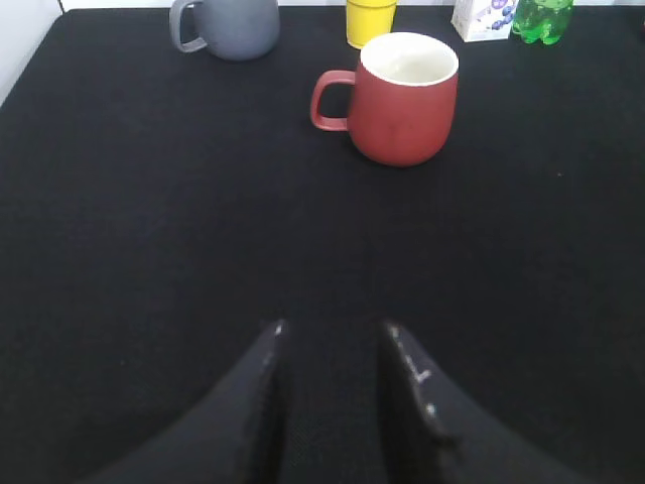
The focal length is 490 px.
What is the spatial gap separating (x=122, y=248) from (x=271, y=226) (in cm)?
10.7

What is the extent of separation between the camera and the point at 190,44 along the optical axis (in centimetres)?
51.9

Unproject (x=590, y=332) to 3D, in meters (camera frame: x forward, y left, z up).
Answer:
(0.318, -0.170, -0.068)

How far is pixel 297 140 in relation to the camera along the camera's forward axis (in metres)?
0.443

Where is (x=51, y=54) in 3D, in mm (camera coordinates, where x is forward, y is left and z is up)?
(532, 288, 181)

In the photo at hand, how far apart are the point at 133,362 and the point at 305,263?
126 millimetres

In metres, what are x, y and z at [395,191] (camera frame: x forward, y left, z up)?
(0.402, -0.059, 0.028)

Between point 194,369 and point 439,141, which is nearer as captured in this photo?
point 194,369

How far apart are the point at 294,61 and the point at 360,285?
299mm

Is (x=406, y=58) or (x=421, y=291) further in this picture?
(x=406, y=58)

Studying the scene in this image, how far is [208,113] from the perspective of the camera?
46.8cm

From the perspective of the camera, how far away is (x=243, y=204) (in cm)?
38.8

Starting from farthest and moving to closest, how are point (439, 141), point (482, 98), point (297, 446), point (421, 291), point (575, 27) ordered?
point (575, 27) > point (482, 98) > point (439, 141) > point (421, 291) > point (297, 446)

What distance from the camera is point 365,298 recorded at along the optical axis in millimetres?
331

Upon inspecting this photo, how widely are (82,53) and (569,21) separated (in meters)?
0.572

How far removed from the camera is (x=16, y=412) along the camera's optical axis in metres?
0.277

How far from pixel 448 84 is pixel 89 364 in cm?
31.1

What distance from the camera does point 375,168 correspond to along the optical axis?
16.50 inches

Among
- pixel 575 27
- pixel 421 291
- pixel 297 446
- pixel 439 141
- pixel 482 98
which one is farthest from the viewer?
pixel 575 27

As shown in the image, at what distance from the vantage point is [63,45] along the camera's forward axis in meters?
0.545

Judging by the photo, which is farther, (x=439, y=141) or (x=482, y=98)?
(x=482, y=98)

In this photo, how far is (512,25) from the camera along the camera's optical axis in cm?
58.3

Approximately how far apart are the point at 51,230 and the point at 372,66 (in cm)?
27.9
